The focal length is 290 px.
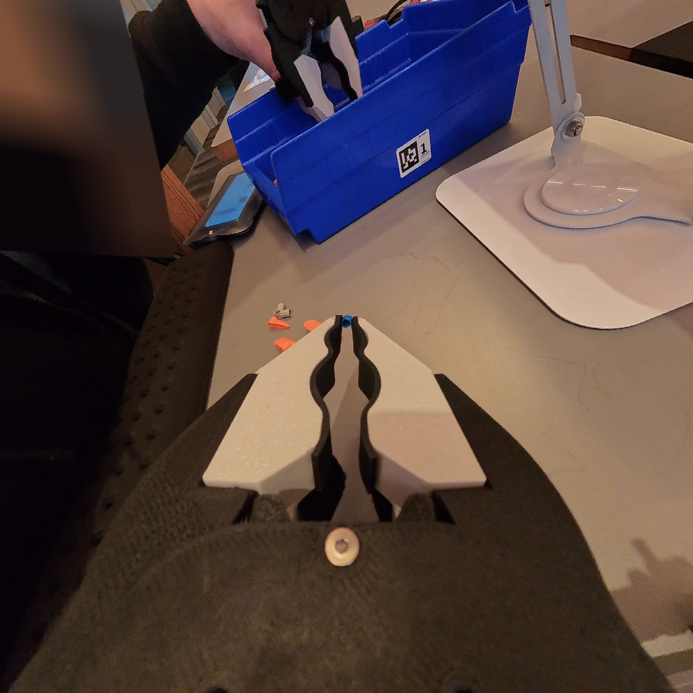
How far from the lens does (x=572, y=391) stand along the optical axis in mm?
163

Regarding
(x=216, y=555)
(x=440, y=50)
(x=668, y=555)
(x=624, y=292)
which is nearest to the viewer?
(x=216, y=555)

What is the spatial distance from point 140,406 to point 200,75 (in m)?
0.387

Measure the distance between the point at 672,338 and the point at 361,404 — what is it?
0.594 feet

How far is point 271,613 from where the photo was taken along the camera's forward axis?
0.138 ft

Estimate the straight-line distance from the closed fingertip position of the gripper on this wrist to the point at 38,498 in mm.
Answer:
249

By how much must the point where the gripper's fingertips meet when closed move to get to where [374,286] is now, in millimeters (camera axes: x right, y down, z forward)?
(25, -40, 111)

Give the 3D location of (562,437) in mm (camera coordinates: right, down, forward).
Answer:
(114, 48, 153)

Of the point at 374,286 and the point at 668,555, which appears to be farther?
the point at 374,286

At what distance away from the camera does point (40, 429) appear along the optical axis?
208 millimetres

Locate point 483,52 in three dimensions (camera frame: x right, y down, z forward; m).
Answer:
(0.125, -0.268, 0.266)

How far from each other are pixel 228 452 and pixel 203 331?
252 millimetres

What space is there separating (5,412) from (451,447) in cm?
27.8

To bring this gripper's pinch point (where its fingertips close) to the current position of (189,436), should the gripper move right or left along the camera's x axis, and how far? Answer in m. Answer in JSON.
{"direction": "left", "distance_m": 0.040}

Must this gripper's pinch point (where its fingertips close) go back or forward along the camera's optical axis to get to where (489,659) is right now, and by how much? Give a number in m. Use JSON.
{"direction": "back", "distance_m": 0.114}

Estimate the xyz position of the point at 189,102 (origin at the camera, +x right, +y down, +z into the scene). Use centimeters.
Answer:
(-19.7, -30.6, 36.5)

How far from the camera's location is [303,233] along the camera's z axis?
35.5 centimetres

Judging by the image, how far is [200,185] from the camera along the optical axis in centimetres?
298.8

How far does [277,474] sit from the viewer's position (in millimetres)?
65

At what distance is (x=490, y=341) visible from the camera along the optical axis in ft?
0.645

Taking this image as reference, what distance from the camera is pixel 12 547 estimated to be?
0.616ft

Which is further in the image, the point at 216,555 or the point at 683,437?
the point at 683,437

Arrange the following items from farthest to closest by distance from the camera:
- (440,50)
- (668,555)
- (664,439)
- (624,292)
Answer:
(440,50) → (624,292) → (664,439) → (668,555)

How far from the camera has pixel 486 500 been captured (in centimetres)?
6.0

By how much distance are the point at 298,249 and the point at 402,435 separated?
306mm

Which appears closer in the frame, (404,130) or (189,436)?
(189,436)

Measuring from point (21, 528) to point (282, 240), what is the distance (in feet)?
1.094
